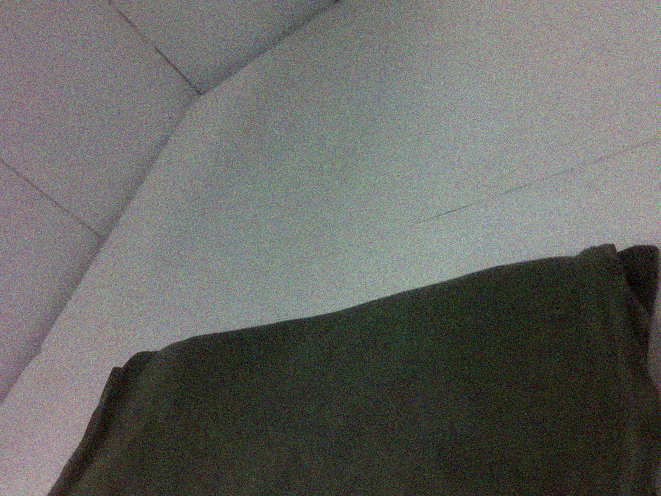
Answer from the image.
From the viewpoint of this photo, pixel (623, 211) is 352 millimeters away.
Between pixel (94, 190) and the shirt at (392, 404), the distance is 834 millimeters.
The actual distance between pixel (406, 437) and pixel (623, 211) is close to 174 millimeters.
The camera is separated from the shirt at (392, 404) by 369 millimeters.
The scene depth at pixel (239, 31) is 1090 millimeters.
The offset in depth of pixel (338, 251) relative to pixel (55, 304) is -443 millimeters.
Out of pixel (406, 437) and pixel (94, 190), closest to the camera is pixel (406, 437).
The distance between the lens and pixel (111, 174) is 1084 millimeters.
